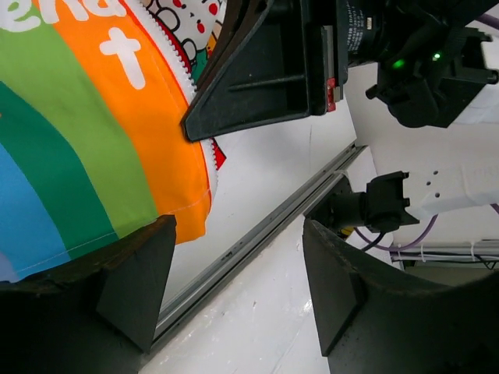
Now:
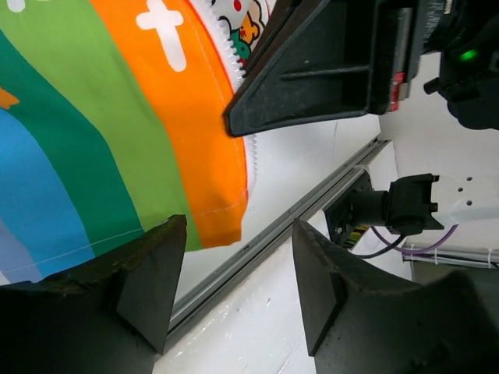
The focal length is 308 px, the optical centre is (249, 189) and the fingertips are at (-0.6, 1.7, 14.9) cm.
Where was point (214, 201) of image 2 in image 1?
[178, 200]
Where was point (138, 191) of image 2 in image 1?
[110, 194]
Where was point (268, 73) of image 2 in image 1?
[216, 86]
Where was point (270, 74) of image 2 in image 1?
[217, 87]
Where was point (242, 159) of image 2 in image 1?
[201, 162]
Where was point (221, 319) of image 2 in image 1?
[207, 323]
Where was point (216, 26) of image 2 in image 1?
[169, 51]
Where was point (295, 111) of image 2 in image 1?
[245, 117]
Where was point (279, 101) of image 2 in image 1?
[229, 109]
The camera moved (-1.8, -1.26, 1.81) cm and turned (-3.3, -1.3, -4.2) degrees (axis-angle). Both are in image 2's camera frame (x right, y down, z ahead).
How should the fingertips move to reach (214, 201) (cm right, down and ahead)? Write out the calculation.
In image 1: (178, 200)
Lens distortion: small
With the camera's turn undone = (178, 200) rotated by (3.3, 1.3, 4.2) degrees = (185, 177)
Disparity in x = 185 - 214 = -29 px
Pixels from centre = 185 - 249 = -64 px
Depth = (focal length × move right - pixels from centre × move ahead) / disparity = (308 × (-1.8) - (-64) × 1.81) / (-29) = (-554.4 - (-115.84)) / (-29) = -438.56 / (-29) = 15.1 cm
Right of the camera = (x - centre x) × depth / focal length = (214 - 249) × 15.1 / 308 = -1.7 cm
Down from the camera = (y - centre y) × depth / focal length = (201 - 189) × 15.1 / 308 = 0.6 cm
From the fingertips = (right, down, depth) - fingertips = (-1.7, 0.6, 15.1) - (-0.6, 1.7, 14.9) = (-1.1, -1.1, 0.2) cm
If I closed now, would that point be between the fingertips? maybe
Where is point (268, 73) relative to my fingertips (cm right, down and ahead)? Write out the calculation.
In image 1: (216, 86)
Lens distortion: small
With the camera's turn undone = (216, 86) rotated by (3.3, 1.3, 4.2) degrees = (231, 64)
Disparity in x = 231 - 268 = -37 px
Pixels from centre = 231 - 249 = -18 px
Depth = (focal length × move right - pixels from centre × move ahead) / disparity = (308 × (-1.8) - (-18) × 1.81) / (-37) = (-554.4 - (-32.58)) / (-37) = -521.82 / (-37) = 14.1 cm
Right of the camera = (x - centre x) × depth / focal length = (268 - 249) × 14.1 / 308 = 0.9 cm
Down from the camera = (y - centre y) × depth / focal length = (73 - 189) × 14.1 / 308 = -5.3 cm
From the fingertips = (right, down, depth) - fingertips = (0.9, -5.3, 14.1) - (-0.6, 1.7, 14.9) = (1.5, -7.0, -0.8) cm
If I closed now, would that point be between the fingertips? no
